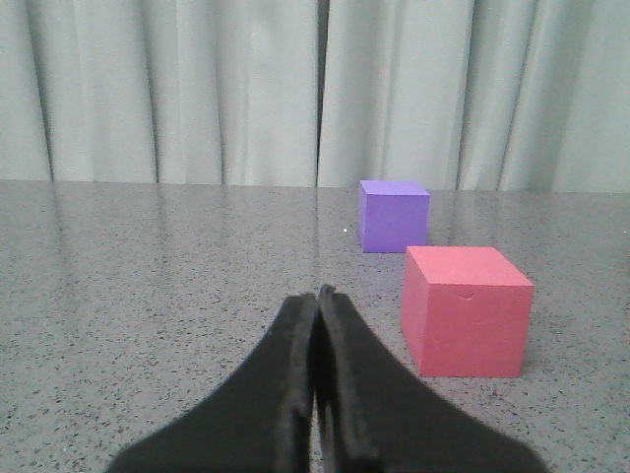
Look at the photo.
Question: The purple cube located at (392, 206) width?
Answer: around 66 millimeters

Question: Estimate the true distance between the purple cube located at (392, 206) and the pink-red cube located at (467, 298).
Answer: around 198 millimeters

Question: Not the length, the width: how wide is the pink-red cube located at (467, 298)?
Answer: around 81 millimeters

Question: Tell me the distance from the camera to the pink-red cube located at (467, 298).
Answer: around 274 millimeters

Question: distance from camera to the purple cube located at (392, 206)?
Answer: around 463 millimeters

